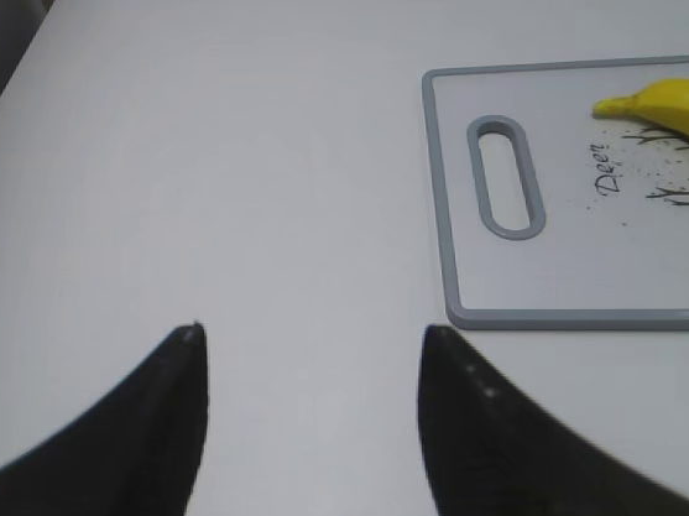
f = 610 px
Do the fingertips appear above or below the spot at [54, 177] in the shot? below
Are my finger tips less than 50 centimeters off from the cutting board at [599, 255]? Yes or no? yes
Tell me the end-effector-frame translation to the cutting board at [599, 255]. right by 17.8 centimeters / down by 8.4 centimeters / forward by 24.0 centimeters
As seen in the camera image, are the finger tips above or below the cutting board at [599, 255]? below
